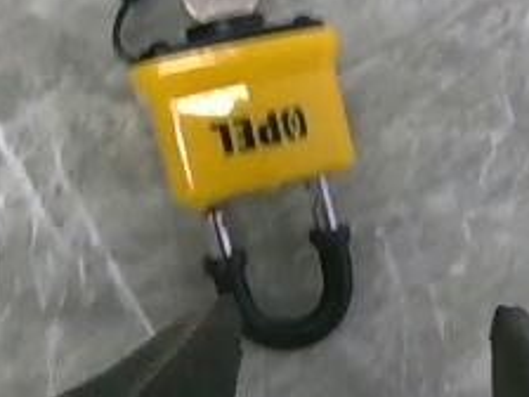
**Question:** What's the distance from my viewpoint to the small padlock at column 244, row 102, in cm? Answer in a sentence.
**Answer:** The small padlock at column 244, row 102 appears at a camera distance of 21.3 cm.

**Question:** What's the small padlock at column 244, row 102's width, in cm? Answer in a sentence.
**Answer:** The real-world width of the small padlock at column 244, row 102 is close to 4.0 cm.

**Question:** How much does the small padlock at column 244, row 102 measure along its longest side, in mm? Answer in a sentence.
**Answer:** The longest measurement of the small padlock at column 244, row 102 is around 81 mm.

